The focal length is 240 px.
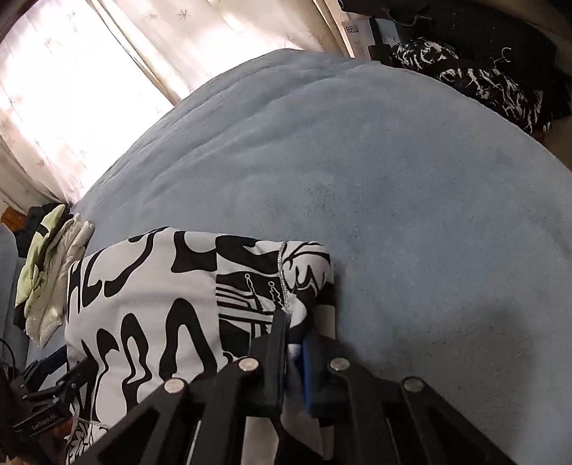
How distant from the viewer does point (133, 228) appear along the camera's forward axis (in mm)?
309

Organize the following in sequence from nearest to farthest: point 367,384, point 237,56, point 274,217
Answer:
point 367,384 < point 274,217 < point 237,56

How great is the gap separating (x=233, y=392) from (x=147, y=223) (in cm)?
30.3

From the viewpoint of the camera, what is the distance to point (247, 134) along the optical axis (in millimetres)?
324

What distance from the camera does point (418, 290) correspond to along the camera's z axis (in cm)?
11.3

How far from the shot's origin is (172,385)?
60mm

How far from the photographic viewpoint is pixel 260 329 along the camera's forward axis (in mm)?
126

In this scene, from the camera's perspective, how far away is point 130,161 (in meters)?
0.662

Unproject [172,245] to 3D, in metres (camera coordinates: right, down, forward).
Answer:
(-0.083, 0.008, 0.162)

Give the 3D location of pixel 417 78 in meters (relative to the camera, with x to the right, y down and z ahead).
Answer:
(0.188, -0.231, 0.259)

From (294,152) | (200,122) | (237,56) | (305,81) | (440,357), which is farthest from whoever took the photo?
(237,56)

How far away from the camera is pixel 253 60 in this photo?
30.89 inches

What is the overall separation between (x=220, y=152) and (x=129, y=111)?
104.8cm

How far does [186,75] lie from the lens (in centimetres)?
89.9

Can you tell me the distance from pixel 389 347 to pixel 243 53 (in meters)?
1.224

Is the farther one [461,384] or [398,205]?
[398,205]

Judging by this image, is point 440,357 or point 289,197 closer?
point 440,357

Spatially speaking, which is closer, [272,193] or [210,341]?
[210,341]

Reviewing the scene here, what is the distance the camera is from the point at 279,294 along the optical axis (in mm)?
134

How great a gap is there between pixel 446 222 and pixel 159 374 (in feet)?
0.709

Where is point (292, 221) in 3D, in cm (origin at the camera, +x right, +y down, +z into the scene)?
(0.5, -0.8, 18.0)

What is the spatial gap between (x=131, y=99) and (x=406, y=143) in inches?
49.75

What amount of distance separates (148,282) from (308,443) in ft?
0.470
